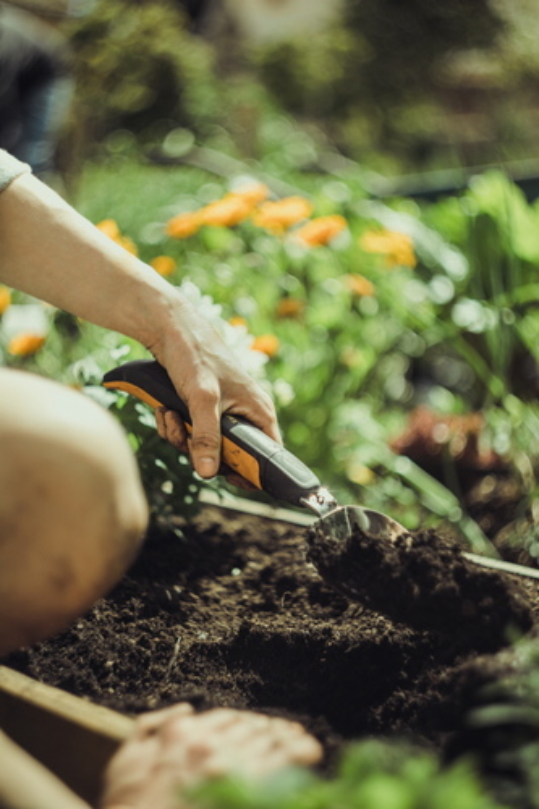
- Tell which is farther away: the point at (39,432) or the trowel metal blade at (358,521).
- the trowel metal blade at (358,521)
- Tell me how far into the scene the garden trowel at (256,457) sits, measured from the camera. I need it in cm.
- approximately 90.1 cm
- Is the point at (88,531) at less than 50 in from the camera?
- yep
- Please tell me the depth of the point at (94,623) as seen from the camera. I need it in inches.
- approximately 36.5 in
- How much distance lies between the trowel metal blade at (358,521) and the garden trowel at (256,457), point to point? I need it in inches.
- approximately 3.2 in
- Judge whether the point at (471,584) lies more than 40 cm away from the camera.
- yep
